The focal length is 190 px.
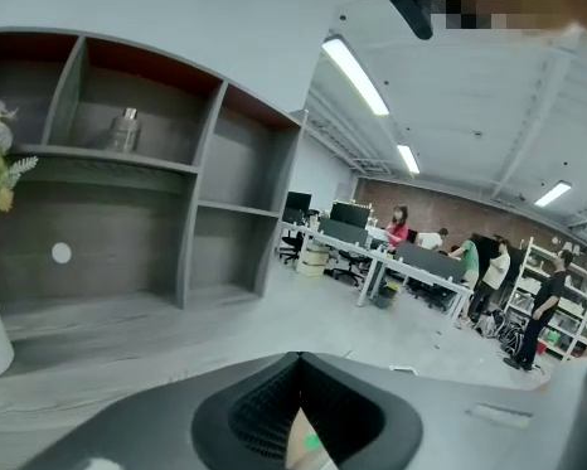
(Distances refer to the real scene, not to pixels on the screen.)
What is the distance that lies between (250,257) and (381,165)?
4.924 meters

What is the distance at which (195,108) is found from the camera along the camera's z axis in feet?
1.394

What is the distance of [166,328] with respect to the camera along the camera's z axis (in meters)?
0.339

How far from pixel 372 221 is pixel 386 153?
185.1 cm

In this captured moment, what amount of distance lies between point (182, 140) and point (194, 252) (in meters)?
0.313

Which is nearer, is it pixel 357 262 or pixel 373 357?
pixel 373 357

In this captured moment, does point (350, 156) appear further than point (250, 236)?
Yes

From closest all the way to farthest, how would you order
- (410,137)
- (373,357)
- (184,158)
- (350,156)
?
(184,158) < (373,357) < (410,137) < (350,156)

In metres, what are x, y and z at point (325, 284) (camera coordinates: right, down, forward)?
(0.525, 0.797, 2.992)

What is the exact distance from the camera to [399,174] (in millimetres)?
4501

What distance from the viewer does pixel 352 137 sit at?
3.536 metres

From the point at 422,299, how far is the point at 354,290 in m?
1.753

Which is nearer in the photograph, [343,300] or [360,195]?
[343,300]

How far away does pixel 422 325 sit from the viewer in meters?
2.147

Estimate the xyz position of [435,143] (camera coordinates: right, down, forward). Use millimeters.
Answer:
(2468, -1696, 2784)

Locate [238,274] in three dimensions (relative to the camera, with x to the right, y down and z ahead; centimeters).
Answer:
(-19.7, 13.8, 65.7)

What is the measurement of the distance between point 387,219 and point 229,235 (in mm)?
4890

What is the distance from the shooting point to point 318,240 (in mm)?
2957

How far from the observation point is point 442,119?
6.914 ft

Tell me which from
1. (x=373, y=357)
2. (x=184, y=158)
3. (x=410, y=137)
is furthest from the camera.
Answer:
(x=410, y=137)

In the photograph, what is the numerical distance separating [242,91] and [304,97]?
14.23 inches

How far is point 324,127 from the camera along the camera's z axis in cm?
369.4

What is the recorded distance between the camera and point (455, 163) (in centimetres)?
305.8
